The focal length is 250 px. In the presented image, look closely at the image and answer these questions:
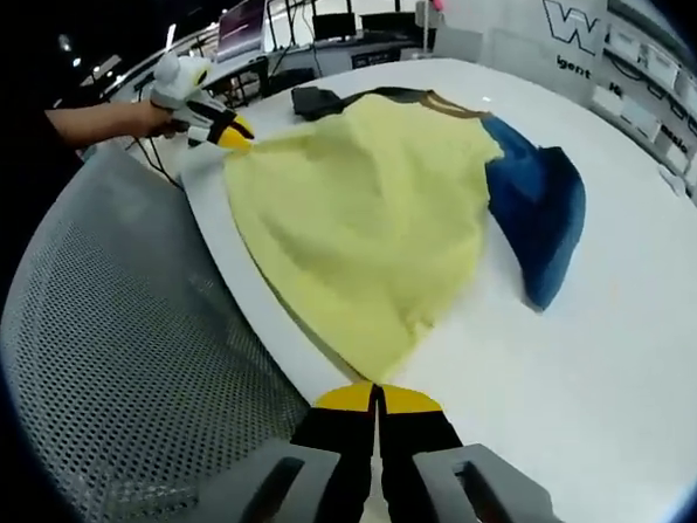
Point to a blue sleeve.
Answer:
(543, 212)

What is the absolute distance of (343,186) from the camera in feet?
0.77

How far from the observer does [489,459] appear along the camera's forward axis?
4.3 cm

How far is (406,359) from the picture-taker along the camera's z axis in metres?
0.14

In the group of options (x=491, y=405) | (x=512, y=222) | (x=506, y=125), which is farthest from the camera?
(x=506, y=125)

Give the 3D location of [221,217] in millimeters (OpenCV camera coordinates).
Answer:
(-143, -50, 249)

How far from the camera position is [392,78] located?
51.5cm

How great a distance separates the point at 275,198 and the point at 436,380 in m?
0.22

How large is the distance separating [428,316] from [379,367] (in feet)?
0.15

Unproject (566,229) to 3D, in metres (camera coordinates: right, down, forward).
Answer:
(0.137, -0.022, 0.111)

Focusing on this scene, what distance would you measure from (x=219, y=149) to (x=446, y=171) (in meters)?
0.39

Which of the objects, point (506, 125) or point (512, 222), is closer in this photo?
point (512, 222)

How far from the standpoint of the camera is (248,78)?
10.653ft

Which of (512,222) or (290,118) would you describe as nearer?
(512,222)

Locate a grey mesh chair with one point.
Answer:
[122,364]

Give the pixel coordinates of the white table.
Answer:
(613, 364)

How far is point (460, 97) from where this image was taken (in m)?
0.40

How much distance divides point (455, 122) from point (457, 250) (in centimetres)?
25.9

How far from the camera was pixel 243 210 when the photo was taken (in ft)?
0.81

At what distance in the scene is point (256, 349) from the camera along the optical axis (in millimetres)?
161
